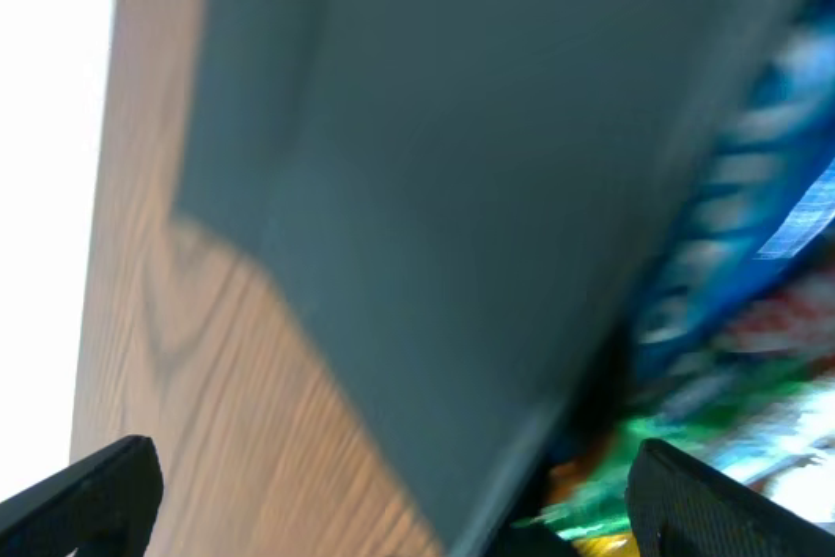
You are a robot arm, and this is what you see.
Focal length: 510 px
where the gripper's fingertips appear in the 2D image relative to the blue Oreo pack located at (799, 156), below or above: below
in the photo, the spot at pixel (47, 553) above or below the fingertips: below
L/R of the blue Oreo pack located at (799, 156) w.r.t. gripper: right
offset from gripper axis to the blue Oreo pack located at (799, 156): 9.9 cm right and 4.7 cm up
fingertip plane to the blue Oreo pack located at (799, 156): 5.1 cm
